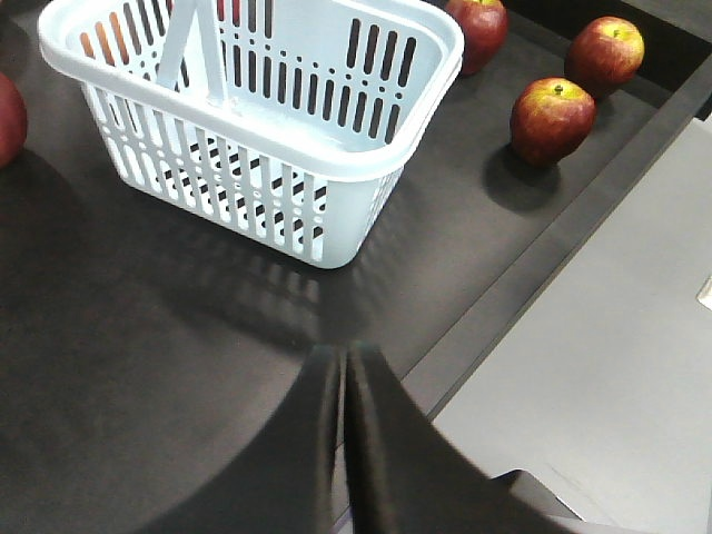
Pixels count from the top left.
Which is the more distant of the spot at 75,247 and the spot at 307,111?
the spot at 307,111
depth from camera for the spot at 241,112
552 millimetres
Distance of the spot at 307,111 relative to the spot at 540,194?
240 millimetres
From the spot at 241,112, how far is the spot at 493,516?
533 millimetres
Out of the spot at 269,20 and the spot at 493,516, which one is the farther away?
the spot at 269,20
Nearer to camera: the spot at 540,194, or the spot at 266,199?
the spot at 266,199
